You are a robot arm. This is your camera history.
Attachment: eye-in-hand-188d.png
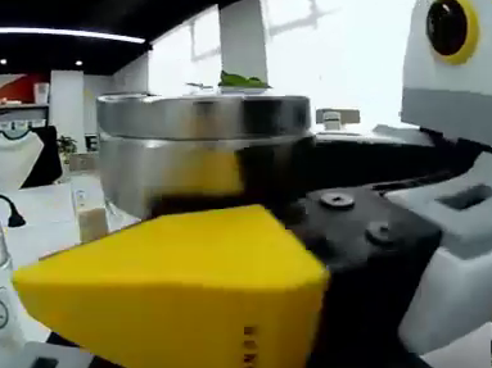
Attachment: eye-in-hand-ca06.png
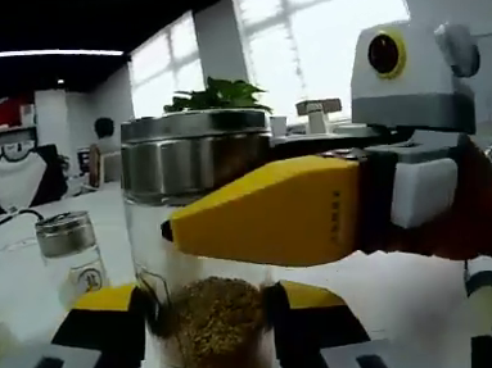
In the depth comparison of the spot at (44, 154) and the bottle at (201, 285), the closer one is the bottle at (201, 285).
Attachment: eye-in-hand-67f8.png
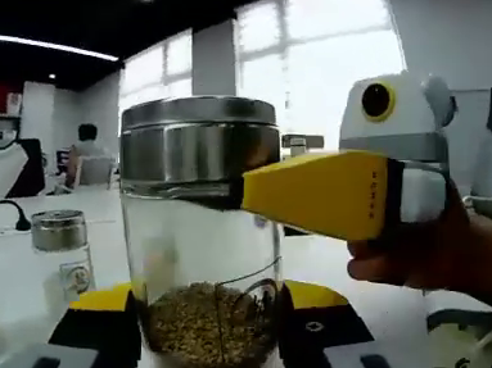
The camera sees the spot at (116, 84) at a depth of 4.04 m.
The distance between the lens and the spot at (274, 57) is 2.53 m.
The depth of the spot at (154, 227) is 0.08 m.
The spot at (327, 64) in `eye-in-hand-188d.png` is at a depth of 2.20 m.
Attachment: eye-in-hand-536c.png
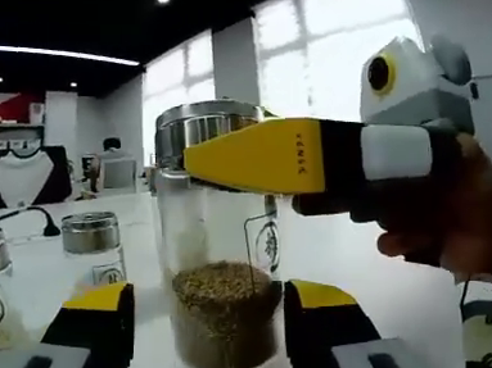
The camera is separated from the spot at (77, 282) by 0.16 m.
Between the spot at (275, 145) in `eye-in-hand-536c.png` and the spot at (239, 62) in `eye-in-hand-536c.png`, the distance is 3.09 m.
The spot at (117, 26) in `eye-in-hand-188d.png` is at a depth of 3.46 m.
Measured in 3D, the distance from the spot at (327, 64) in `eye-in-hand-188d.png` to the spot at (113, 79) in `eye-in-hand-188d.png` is 4.56 m.
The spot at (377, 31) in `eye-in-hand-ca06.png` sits 0.12 m from the camera.
